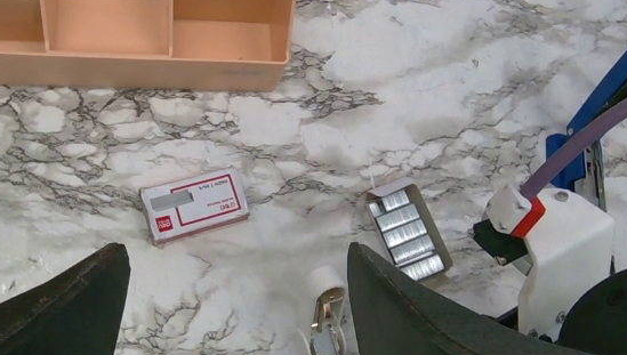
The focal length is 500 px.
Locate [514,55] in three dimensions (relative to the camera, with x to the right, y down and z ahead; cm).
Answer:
(18.0, -11.0, 47.1)

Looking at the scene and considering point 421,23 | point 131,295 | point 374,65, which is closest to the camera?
point 131,295

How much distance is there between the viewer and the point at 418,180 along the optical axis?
0.402 meters

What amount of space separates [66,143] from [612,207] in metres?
0.445

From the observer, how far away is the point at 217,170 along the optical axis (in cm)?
35.7

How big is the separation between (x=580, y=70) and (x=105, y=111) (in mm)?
425

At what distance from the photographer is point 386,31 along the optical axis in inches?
17.31

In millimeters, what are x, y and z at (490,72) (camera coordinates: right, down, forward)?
(154, -92, 457)

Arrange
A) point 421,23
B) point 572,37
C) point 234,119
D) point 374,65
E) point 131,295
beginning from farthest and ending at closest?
point 572,37, point 421,23, point 374,65, point 234,119, point 131,295

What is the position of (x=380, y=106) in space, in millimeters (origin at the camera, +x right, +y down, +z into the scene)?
(54, -57, 414)

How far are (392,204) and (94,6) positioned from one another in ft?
0.856

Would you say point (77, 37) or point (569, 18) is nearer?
point (77, 37)

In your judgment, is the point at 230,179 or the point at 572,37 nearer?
the point at 230,179

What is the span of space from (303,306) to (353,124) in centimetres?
14.8

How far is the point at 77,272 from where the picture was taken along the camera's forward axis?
111 millimetres

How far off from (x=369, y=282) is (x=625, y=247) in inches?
15.87

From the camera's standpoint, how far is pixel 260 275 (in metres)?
0.342

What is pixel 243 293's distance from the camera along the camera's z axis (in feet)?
1.098

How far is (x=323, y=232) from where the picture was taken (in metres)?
0.365

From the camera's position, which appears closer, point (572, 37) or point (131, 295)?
point (131, 295)

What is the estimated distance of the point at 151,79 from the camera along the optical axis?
34.9 cm

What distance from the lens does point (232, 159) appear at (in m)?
0.363

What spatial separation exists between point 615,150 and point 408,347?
455mm
